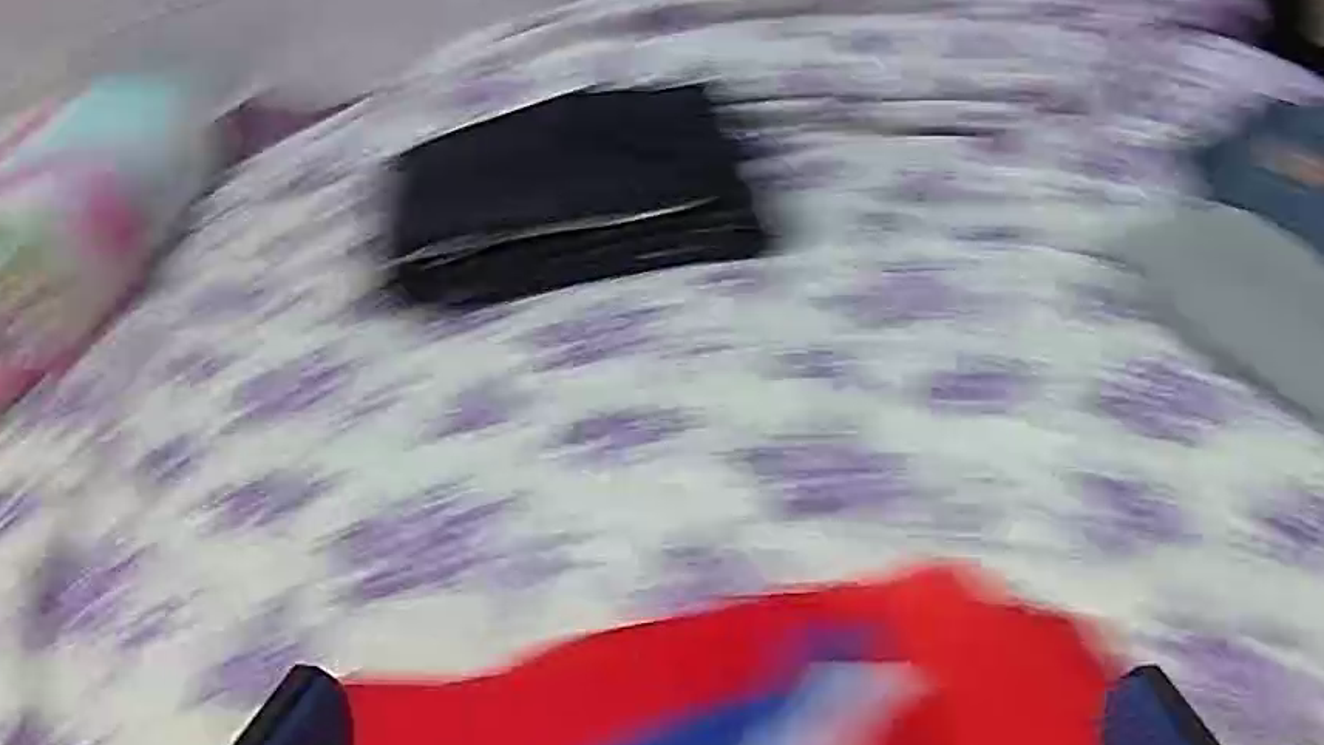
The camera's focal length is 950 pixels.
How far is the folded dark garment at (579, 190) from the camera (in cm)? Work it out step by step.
True span ~ 22.9 cm
Endpoints: (387, 227), (747, 159)
Span in pixels = sqrt((747 - 387)**2 + (227 - 159)**2) = 366 px
Depth = focal length * true span / span in pixels = 950 * 22.9 / 366 = 59.4 cm
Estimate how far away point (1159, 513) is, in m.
0.32
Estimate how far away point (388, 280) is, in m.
0.52
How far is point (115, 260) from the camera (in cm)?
54.1
